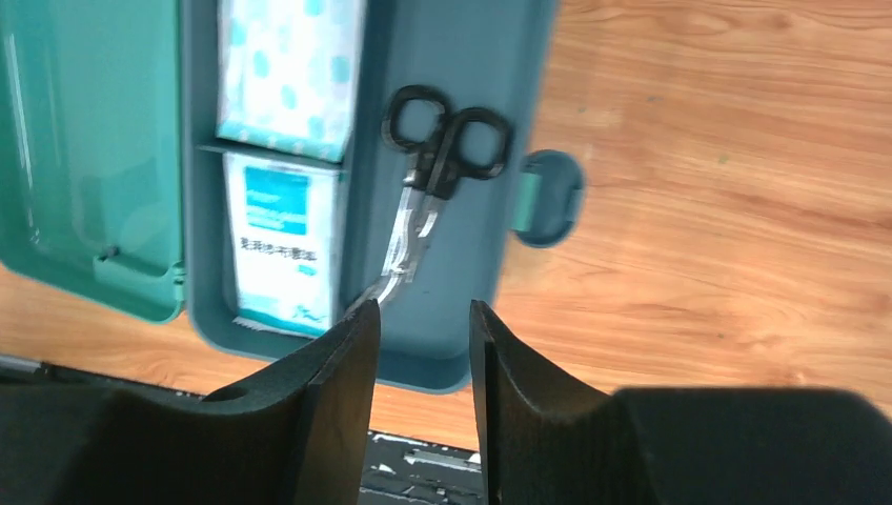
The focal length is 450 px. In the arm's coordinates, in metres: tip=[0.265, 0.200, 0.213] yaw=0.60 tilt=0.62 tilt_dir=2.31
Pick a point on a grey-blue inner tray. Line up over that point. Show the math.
Grey-blue inner tray: at (466, 46)
Where the gripper would land: (448, 242)
Error right in the image ≈ 0.008 m
Error up in the image ≈ 0.095 m
Image right, in the arm's axes = (cos(yaw), sin(yaw)) = (cos(0.60), sin(0.60)) = (0.825, 0.565)
Image up, in the arm's axes = (-sin(yaw), cos(yaw)) = (-0.565, 0.825)
Move = error right × image right + error up × image up = 0.008 × (0.825, 0.565) + 0.095 × (-0.565, 0.825) = (-0.047, 0.083) m
New position = tip + move = (0.265, 0.200) + (-0.047, 0.083) = (0.218, 0.283) m
Length of the move = √((-0.047)² + 0.083²) = 0.095 m
Lined up to begin with (within 0.02 m)? 0.095 ≥ 0.02, so no
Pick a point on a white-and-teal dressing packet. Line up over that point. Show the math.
White-and-teal dressing packet: at (289, 39)
Where the gripper would land: (448, 242)
Error right in the image ≈ -0.075 m
Error up in the image ≈ 0.098 m
Image right, in the arm's axes = (cos(yaw), sin(yaw)) = (cos(0.60), sin(0.60)) = (0.825, 0.565)
Image up, in the arm's axes = (-sin(yaw), cos(yaw)) = (-0.565, 0.825)
Move = error right × image right + error up × image up = -0.075 × (0.825, 0.565) + 0.098 × (-0.565, 0.825) = (-0.117, 0.038) m
New position = tip + move = (0.265, 0.200) + (-0.117, 0.038) = (0.148, 0.238) m
Length of the move = √((-0.117)² + 0.038²) = 0.123 m
Lined up to begin with (within 0.02 m)? 0.123 ≥ 0.02, so no
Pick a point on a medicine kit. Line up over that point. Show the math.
Medicine kit: at (122, 146)
Where the gripper would land: (448, 242)
Error right in the image ≈ -0.197 m
Error up in the image ≈ 0.048 m
Image right, in the arm's axes = (cos(yaw), sin(yaw)) = (cos(0.60), sin(0.60)) = (0.825, 0.565)
Image up, in the arm's axes = (-sin(yaw), cos(yaw)) = (-0.565, 0.825)
Move = error right × image right + error up × image up = -0.197 × (0.825, 0.565) + 0.048 × (-0.565, 0.825) = (-0.190, -0.072) m
New position = tip + move = (0.265, 0.200) + (-0.190, -0.072) = (0.075, 0.128) m
Length of the move = √((-0.190)² + (-0.072)²) = 0.203 m
Lined up to begin with (within 0.02 m)? 0.203 ≥ 0.02, so no
